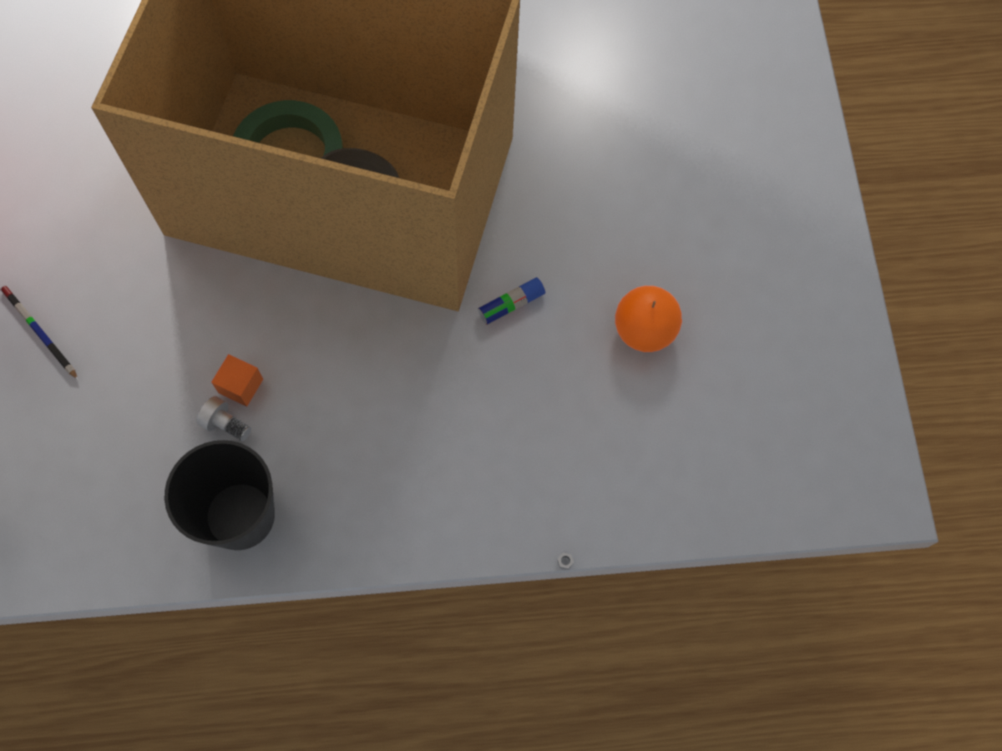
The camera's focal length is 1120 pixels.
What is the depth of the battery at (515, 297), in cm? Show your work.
Actual size ≈ 6.6 cm
Edges: (481, 316), (542, 284)
Size in the image = √((542 - 481)² + (316 - 284)²) = 69 px
Distance from the camera = focal length × actual size / size in the image = 1120 × 6.6 / 69 = 107.1 cm
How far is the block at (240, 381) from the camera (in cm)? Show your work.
Actual size ≈ 3.8 cm
Edges: (219, 369), (256, 391)
Size in the image = √((256 - 219)² + (391 - 369)²) = 43 px
Distance from the camera = focal length × actual size / size in the image = 1120 × 3.8 / 43 = 99.0 cm
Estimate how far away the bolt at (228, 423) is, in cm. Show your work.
Actual size ≈ 4.8 cm
Edges: (202, 406), (247, 436)
Size in the image = √((247 - 202)² + (436 - 406)²) = 54 px
Distance from the camera = focal length × actual size / size in the image = 1120 × 4.8 / 54 = 99.6 cm
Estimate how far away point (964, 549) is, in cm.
163.8
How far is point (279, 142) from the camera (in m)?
1.130
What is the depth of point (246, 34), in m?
1.087
